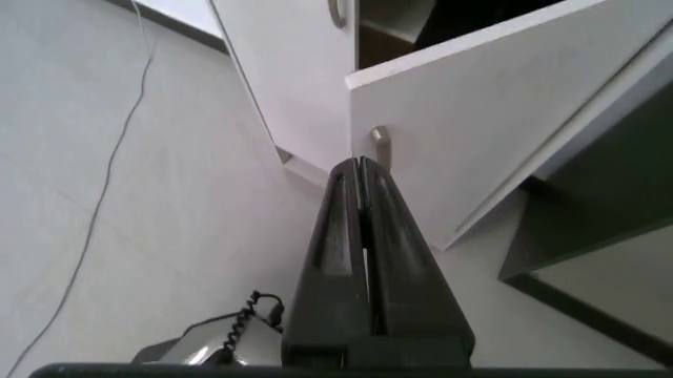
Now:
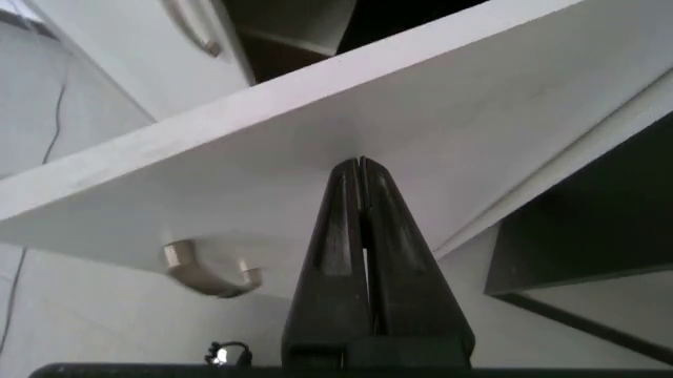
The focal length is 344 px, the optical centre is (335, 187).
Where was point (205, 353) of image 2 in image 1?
[245, 295]
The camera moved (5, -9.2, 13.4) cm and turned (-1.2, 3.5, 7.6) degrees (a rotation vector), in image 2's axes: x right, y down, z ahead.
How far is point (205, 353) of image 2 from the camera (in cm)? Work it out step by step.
In image 1: (245, 295)
Lens distortion: small
Without the rotation = (245, 295) rotated by (1.2, -3.5, -7.6) degrees = (238, 301)
Disparity in y = 301 - 353 = -52 px
Pixels from centre = 301 - 187 = 114 px
Depth = (focal length * move down - pixels from centre * move ahead) / disparity = (344 * (-9.2) - 114 * 13.4) / (-52) = (-3164.8 - 1527.6) / (-52) = -4692.4 / (-52) = 90.2 cm
